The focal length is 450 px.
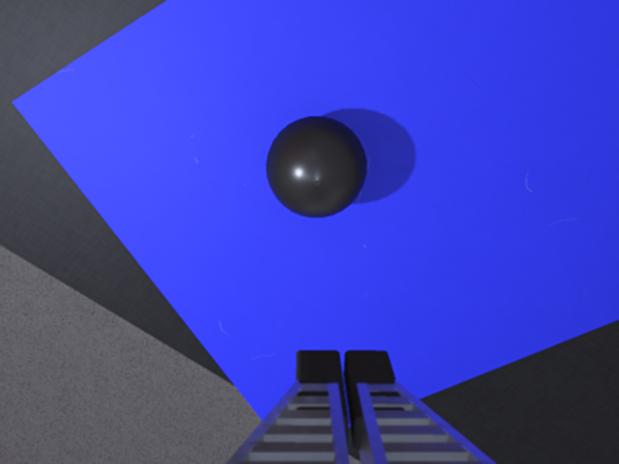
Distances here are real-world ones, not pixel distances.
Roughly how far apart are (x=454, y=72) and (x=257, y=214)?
16.3 cm

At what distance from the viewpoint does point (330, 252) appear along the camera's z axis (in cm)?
34.0

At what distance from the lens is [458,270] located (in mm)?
346

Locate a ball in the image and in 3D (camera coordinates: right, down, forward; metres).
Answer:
[316,166], at (0.004, -0.036, 0.249)

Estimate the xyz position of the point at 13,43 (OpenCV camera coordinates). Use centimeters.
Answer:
(-18.7, -12.0, 28.4)

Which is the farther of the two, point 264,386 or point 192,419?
point 192,419

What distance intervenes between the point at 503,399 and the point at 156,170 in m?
0.35

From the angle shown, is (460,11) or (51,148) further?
(51,148)

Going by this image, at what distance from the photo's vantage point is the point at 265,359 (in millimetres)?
380

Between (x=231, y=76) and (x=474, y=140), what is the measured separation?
168mm

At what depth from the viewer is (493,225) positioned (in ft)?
1.09

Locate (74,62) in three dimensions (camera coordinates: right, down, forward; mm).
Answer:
(-149, -108, 285)

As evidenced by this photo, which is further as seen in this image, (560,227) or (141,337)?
(141,337)

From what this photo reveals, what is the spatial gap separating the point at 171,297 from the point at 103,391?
1.07 m

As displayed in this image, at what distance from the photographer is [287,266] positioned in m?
0.34

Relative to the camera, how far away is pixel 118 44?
28.1cm

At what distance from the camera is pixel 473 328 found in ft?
1.21

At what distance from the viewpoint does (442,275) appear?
13.69 inches
